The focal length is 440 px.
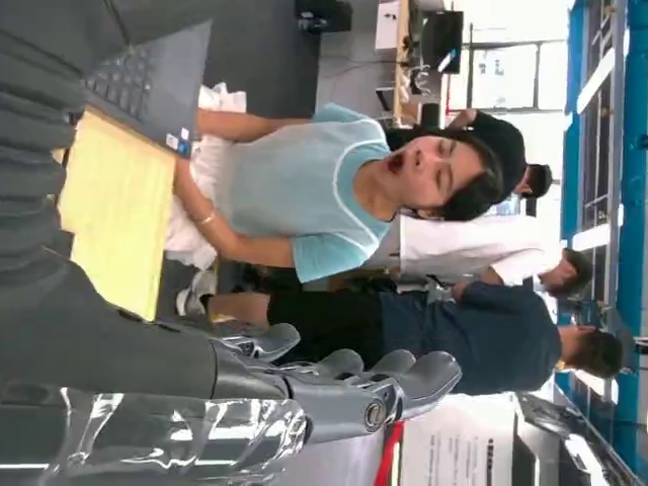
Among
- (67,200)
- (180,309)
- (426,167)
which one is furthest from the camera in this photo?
(180,309)

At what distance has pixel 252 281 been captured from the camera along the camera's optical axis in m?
2.227

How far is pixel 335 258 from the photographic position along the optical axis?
1074 millimetres

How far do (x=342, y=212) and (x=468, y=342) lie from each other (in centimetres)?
71.9

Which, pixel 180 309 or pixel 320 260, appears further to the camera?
pixel 180 309

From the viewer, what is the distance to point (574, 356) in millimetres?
1483

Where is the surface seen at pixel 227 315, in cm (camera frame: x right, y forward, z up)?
(-37.4, 173.5, -28.3)

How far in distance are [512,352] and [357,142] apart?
89.4cm

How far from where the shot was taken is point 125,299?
59.0 cm

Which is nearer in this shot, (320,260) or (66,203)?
(66,203)

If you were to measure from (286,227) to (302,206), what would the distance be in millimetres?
69

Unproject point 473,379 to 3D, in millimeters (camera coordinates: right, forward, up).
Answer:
(500, 1428, -456)

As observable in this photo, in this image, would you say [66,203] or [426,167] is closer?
[66,203]

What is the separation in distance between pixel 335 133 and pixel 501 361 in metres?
0.936

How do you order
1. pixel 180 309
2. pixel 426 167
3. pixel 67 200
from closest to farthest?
pixel 67 200 < pixel 426 167 < pixel 180 309

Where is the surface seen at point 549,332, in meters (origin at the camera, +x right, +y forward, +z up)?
(0.767, 1.435, -0.305)

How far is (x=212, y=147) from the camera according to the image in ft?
3.714

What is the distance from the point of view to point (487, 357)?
1.424 meters

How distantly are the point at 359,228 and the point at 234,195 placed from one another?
328 mm

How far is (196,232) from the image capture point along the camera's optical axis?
105.6 cm

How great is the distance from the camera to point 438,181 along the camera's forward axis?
90.8cm

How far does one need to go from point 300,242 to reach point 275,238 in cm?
7.2

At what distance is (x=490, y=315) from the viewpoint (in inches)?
57.92
